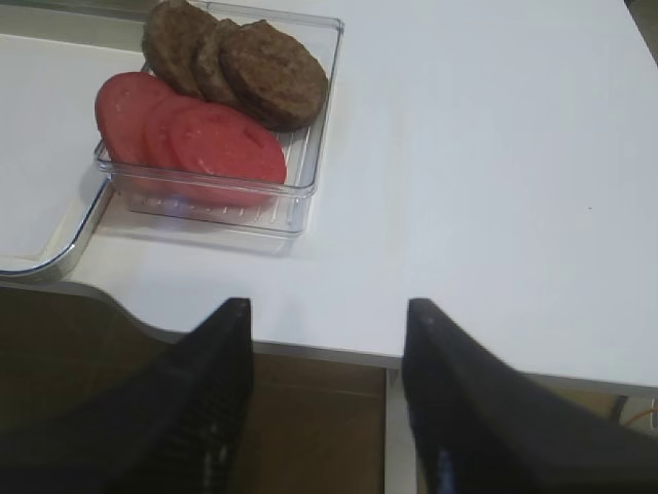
The dark brown patty @ (x=280, y=84) has a width of 8 cm.
Straight-line distance, the dark brown patty @ (x=280, y=84) to the red round slice @ (x=218, y=141): 7 cm.
From the viewpoint of this photo, the red round slice @ (x=218, y=141) is 34 cm away.
